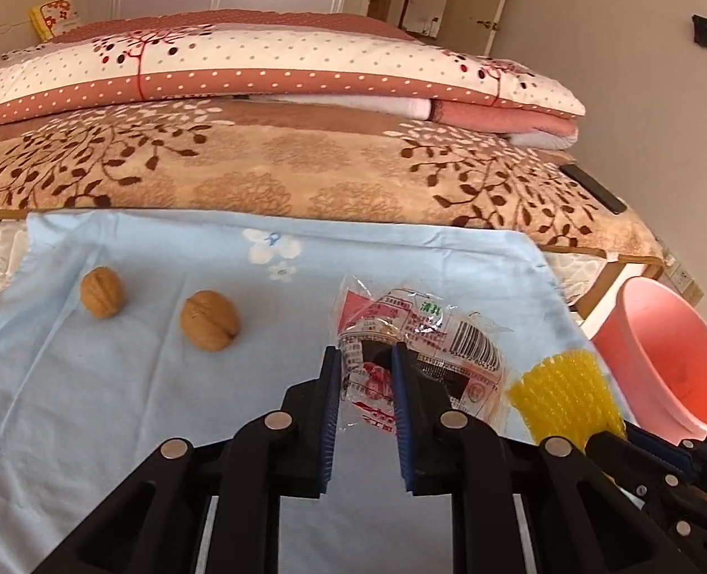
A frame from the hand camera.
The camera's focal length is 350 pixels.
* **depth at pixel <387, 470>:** 0.17 metres
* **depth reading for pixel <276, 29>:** 0.44 metres
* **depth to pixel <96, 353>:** 0.17 metres
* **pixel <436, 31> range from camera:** 2.66 metres
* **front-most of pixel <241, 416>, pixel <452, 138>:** pixel <241, 416>
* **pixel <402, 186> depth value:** 0.38 metres
